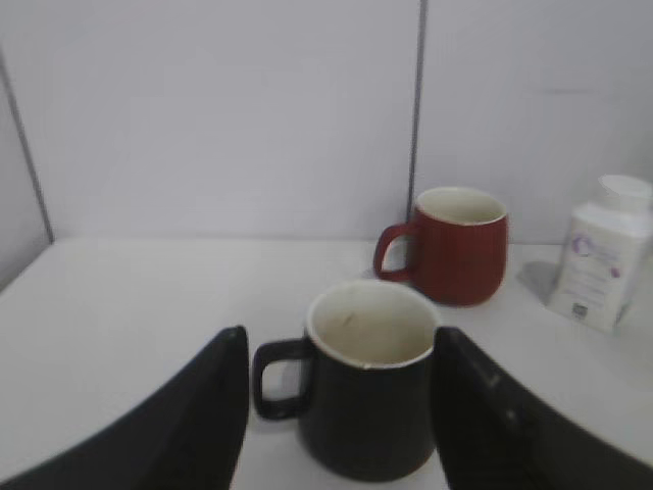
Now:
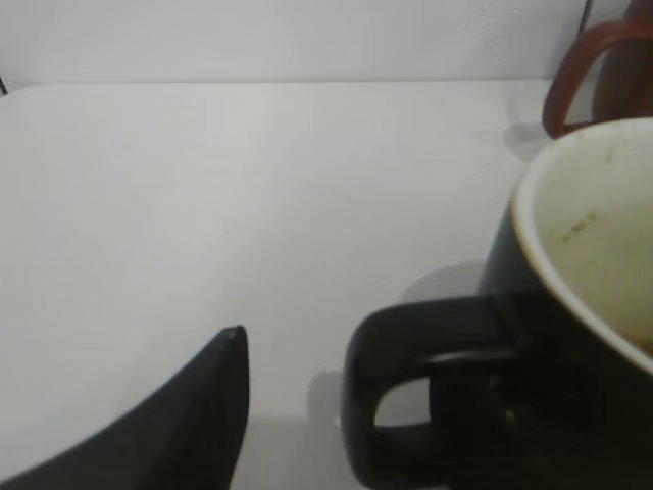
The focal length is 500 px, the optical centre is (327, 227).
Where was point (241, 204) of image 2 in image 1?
[209, 312]
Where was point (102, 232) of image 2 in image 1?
[130, 327]
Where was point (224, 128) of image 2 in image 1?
[200, 267]
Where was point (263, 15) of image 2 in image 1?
[227, 201]
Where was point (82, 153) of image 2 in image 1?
[112, 281]
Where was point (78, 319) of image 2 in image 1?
[122, 370]
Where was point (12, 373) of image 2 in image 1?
[91, 394]
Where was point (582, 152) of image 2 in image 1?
[341, 290]
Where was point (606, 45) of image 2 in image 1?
[394, 235]
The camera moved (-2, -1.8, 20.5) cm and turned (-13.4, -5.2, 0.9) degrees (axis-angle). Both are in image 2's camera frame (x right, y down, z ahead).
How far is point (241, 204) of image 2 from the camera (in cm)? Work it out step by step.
Same point in image 1: (209, 312)
Lens distortion: small
Corrected for the turn = (209, 312) rotated by (13.4, 5.2, -0.9) degrees = (258, 195)
Parallax in x = 258 - 241 = 17 px
Pixels from centre = 258 - 327 = -69 px
Depth = (focal length * move right - pixels from centre * move ahead) / parallax = (500 * (-2) - (-69) * 20.5) / 17 = (-1000 - (-1414.5)) / 17 = 414.5 / 17 = 24.4 cm
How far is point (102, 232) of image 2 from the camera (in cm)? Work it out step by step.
Same point in image 1: (130, 327)
Lens distortion: small
Corrected for the turn = (130, 327) rotated by (13.4, 5.2, -0.9) degrees = (185, 210)
Parallax in x = 185 - 102 = 83 px
Pixels from centre = 185 - 327 = -142 px
Depth = (focal length * move right - pixels from centre * move ahead) / parallax = (500 * (-2) - (-142) * 20.5) / 83 = (-1000 - (-2911)) / 83 = 1911 / 83 = 23.0 cm
